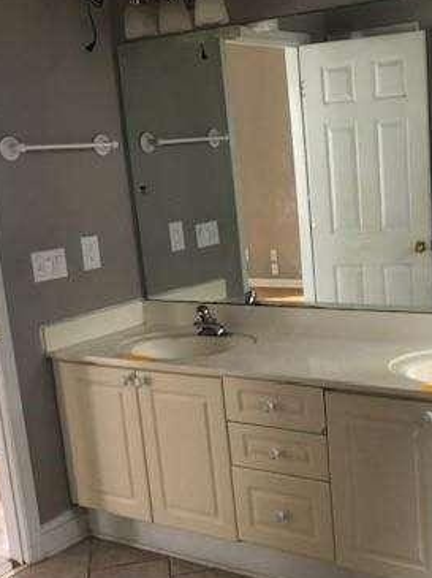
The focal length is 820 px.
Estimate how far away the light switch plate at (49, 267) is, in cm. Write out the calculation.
Opposite edges: (31, 268), (67, 262)
Physical span ≈ 13.3 cm
Span in the image = √((67 − 31)² + (268 − 262)²) = 36 px
Depth = focal length × physical span ÷ span in the image = 820 × 13.3 ÷ 36 = 302.9 cm
